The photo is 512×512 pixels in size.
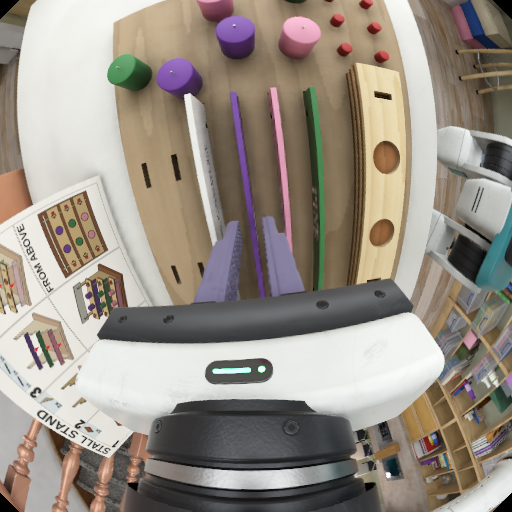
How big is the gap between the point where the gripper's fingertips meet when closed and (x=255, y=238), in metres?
0.02

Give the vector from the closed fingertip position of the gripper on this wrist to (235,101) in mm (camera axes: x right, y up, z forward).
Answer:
(-15, 118, -48)

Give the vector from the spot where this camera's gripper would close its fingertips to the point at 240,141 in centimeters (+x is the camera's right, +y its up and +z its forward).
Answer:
(-1.1, 8.3, -2.8)

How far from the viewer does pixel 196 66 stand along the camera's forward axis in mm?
154

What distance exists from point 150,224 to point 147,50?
22.5cm

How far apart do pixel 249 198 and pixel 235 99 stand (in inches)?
3.98

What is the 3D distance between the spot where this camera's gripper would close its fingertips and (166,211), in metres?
0.11

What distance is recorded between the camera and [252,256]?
26.7cm

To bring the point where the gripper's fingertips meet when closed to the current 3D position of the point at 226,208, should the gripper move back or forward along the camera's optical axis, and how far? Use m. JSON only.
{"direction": "forward", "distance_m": 0.030}

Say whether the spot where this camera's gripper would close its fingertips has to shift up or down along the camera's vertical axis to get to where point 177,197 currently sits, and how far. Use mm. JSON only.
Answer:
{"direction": "up", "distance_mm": 43}

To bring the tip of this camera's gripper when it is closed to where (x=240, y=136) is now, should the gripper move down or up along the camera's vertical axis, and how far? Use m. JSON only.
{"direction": "up", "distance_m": 0.087}

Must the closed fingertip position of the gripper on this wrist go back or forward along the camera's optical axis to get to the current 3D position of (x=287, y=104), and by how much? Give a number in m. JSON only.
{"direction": "back", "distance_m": 0.027}

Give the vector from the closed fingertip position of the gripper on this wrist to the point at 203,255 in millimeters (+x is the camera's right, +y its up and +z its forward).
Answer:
(-64, -25, 59)

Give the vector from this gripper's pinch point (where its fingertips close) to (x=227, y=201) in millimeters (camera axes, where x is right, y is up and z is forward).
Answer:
(-28, 36, 26)

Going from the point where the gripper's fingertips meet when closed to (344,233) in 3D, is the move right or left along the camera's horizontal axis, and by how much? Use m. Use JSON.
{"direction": "right", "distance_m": 0.118}

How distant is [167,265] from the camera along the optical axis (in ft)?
0.89

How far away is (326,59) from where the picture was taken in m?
0.15

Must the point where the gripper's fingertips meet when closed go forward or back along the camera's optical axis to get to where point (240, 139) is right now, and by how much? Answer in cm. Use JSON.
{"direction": "back", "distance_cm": 2.9}

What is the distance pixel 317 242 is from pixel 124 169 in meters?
0.27

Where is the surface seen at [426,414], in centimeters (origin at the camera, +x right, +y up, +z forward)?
(209.7, -194.9, 143.1)
